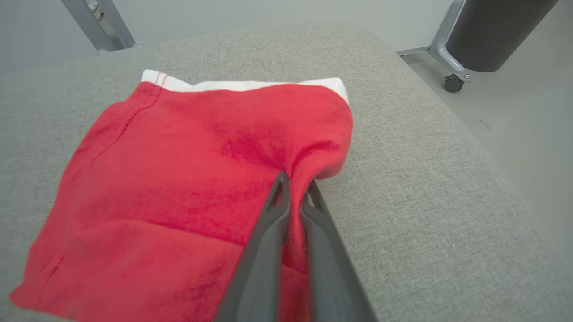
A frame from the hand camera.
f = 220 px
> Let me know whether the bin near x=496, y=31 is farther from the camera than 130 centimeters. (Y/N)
N
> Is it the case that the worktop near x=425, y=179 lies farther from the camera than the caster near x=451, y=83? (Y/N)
N
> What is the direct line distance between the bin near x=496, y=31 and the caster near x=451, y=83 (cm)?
21.2 centimeters
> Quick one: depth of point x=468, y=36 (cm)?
73.2 centimeters
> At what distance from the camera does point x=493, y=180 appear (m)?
0.170 meters
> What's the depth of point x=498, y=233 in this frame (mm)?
146 millimeters
